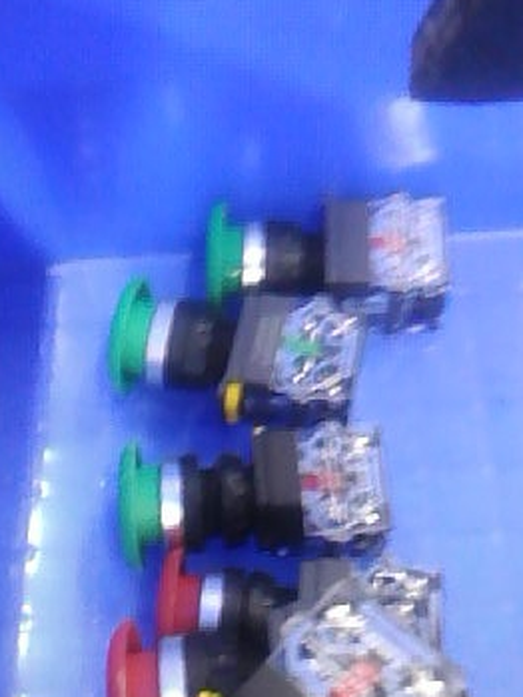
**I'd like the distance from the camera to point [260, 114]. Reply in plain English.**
It's 30.4 centimeters away.

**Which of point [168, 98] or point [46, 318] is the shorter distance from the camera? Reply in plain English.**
Point [168, 98] sits closer.

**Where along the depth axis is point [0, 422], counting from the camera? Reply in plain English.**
It's about 32.7 centimeters away.

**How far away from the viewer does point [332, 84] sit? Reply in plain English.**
It's about 29.6 centimeters away.

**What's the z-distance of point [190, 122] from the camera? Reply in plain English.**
I'd estimate 30.6 centimeters.

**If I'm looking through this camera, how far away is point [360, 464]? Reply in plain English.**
That's 28.0 centimeters.

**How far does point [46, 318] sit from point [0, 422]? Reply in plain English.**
About 4.2 centimeters, straight-line.

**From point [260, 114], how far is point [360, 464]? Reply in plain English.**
Around 11.0 centimeters, point to point.

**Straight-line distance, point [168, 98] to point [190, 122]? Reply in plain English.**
It comes to 1.1 centimeters.

